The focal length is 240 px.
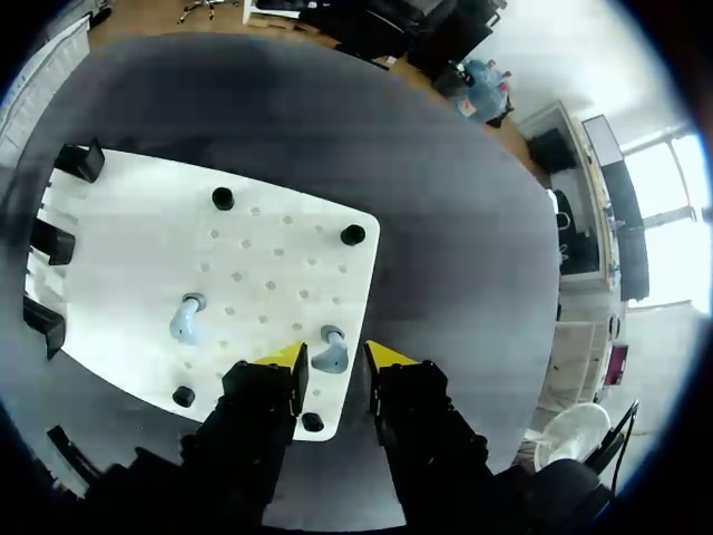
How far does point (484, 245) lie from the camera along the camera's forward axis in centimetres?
20.1

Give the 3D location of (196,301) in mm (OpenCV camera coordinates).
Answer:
(-77, 22, 105)

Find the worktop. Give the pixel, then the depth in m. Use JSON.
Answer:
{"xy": [446, 167], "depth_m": 0.196}

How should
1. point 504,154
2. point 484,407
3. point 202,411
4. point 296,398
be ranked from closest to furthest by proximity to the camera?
point 296,398, point 202,411, point 484,407, point 504,154

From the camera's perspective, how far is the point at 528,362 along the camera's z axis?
22.3 cm

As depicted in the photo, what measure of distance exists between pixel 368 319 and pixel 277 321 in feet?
0.19

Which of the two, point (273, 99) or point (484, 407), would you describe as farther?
point (484, 407)

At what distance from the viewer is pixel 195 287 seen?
11.5 cm

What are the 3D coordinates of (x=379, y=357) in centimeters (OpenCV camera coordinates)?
(1.6, 4.2, 9.5)

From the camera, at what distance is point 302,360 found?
9.5cm

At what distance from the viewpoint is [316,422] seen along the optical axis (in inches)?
4.59

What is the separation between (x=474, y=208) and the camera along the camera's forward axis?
202mm

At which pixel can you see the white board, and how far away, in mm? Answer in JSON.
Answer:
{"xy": [280, 239], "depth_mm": 134}

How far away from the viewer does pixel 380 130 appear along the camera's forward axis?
0.579 ft

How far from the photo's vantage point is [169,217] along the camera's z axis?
0.11 m

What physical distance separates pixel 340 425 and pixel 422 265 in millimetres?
133

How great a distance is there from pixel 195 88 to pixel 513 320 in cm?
39.0

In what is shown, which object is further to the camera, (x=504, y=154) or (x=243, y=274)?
(x=504, y=154)

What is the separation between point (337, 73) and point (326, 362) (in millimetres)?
238
